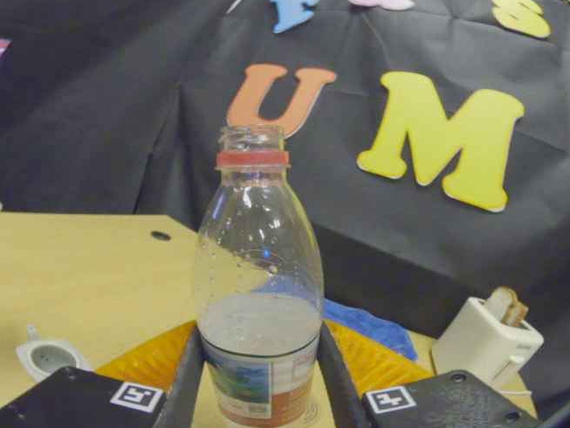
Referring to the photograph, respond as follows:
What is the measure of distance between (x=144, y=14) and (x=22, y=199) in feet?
3.223

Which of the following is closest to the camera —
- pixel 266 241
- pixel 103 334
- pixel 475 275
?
pixel 266 241

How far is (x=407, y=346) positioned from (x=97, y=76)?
1306mm

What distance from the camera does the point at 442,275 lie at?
21.34 inches

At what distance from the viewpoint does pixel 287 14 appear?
0.836m

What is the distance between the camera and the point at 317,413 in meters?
0.250

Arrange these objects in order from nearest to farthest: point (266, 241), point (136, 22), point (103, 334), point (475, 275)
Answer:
point (266, 241)
point (103, 334)
point (475, 275)
point (136, 22)

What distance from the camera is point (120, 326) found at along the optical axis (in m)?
0.300

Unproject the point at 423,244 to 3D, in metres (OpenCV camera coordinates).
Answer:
(0.303, 0.071, 0.570)

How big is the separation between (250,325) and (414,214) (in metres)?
0.567

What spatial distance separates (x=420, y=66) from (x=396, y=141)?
24.9cm

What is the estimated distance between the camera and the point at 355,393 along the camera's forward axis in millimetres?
78

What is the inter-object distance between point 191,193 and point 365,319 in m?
0.730

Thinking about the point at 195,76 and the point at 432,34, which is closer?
the point at 432,34

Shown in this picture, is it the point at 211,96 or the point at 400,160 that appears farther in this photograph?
the point at 211,96

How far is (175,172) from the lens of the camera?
1.004 m

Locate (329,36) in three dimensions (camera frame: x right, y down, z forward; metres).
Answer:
(0.155, -0.634, 0.740)

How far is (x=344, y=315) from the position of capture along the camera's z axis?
1.686ft

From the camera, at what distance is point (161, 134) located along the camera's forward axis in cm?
97.5

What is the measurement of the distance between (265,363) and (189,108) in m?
1.068

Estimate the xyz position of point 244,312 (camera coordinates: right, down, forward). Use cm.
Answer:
(-1.5, 4.4, 10.7)

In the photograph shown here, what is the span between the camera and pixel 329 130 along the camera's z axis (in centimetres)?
71.9

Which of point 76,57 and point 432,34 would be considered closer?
point 432,34
